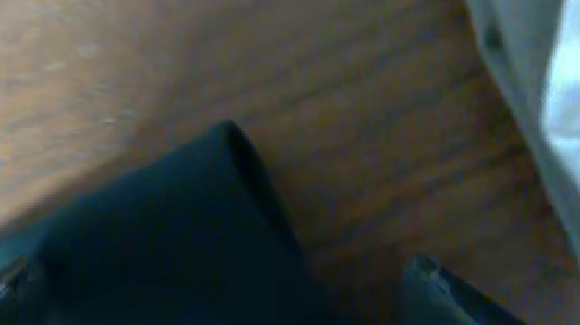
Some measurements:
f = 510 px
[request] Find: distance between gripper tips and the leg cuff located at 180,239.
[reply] approximately 0.7 inches
